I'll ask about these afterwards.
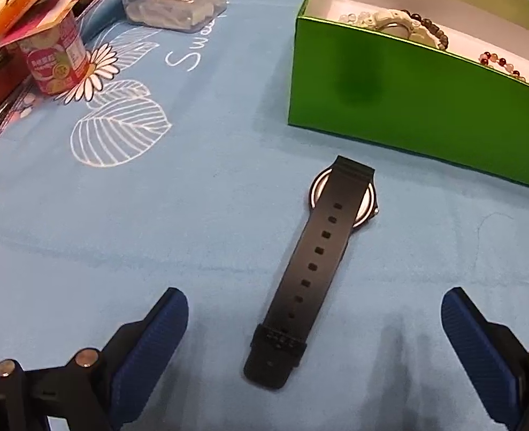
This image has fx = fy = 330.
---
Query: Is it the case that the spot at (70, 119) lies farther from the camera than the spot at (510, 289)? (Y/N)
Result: Y
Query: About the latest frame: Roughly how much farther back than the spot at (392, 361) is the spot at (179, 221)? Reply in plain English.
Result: The spot at (179, 221) is farther from the camera than the spot at (392, 361) by 34 mm.
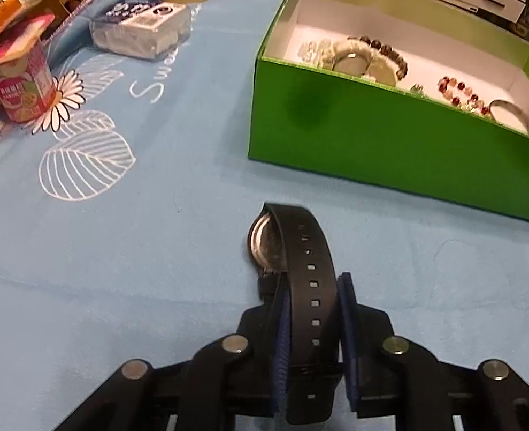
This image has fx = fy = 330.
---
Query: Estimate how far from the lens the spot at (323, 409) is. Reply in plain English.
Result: Seen from the camera, the spot at (323, 409) lies at a depth of 99 mm.
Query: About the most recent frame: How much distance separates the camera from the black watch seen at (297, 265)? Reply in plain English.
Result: The photo places the black watch seen at (297, 265) at a depth of 120 mm.
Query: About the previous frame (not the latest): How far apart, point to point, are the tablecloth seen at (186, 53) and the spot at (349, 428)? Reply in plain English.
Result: Measured in 3D, the distance from the tablecloth seen at (186, 53) to the spot at (349, 428) is 263 mm.
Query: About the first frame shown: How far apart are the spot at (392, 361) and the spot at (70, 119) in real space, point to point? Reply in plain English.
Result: The straight-line distance between the spot at (392, 361) and the spot at (70, 119) is 246 mm.
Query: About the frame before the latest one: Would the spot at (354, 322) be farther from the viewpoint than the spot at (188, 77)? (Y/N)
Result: N
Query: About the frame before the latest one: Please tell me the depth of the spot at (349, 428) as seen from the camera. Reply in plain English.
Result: The range from the camera to the spot at (349, 428) is 115 mm.
